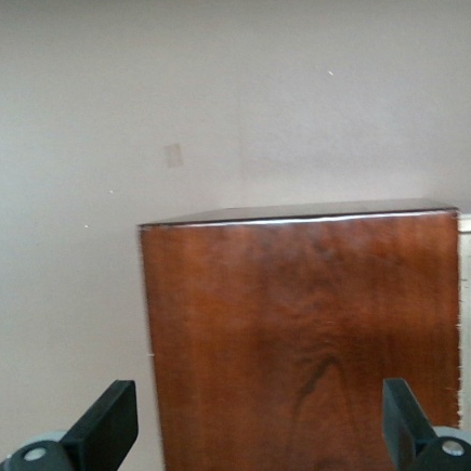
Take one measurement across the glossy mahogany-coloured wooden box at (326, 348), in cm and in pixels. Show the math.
Real size ~ 25.2 cm
Endpoints: (153, 357), (458, 342)
Size in pixels = sqrt((458 - 153)**2 + (357 - 342)**2) = 305 px
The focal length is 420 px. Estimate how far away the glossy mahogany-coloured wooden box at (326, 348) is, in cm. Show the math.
Distance from the camera = focal length * real size / size in pixels = 420 * 25.2 / 305 = 34.7 cm
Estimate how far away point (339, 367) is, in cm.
33.5
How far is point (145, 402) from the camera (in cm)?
61.3
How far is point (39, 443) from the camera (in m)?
0.114
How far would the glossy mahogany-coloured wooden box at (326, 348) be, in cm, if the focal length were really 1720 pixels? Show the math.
Distance from the camera = focal length * real size / size in pixels = 1720 * 25.2 / 305 = 142.1 cm
